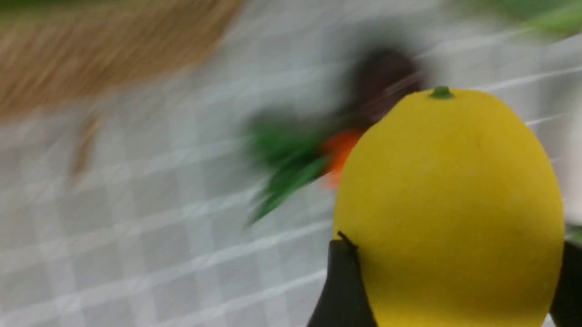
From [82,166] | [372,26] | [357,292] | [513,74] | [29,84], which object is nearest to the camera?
[357,292]

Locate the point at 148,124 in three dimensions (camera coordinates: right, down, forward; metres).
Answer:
(-0.103, -0.032, 0.292)

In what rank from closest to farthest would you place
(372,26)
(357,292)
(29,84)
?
(357,292) → (29,84) → (372,26)

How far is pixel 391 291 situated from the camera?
103 millimetres

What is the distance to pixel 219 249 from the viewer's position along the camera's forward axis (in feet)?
1.032

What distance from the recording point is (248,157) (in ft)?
1.021

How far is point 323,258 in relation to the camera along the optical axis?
0.336 meters

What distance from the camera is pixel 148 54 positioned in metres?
0.255

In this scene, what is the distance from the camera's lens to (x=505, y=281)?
9.7cm

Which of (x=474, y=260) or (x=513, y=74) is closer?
(x=474, y=260)

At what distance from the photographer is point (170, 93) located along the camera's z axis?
0.960 ft

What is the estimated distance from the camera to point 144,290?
304mm

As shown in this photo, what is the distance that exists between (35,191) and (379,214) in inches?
10.39

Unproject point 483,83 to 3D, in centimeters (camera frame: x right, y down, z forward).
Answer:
(16.3, -7.3, 35.5)

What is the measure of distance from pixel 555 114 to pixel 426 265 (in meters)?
0.357

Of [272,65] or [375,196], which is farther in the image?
[272,65]

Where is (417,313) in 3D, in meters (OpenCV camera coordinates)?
(0.030, 0.035, 0.100)

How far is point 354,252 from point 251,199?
8.48 inches

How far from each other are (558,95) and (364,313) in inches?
15.08

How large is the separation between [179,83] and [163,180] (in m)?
0.071

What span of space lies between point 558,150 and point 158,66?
0.359 meters

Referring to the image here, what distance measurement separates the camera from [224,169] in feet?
1.012

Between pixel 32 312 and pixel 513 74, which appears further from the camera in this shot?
pixel 513 74
